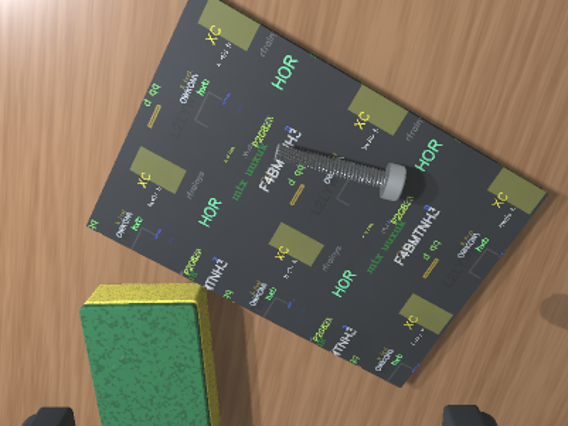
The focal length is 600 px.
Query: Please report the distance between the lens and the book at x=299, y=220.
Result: 33.6 cm
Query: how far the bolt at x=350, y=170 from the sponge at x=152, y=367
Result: 16.4 cm
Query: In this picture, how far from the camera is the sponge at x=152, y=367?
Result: 34.9 cm
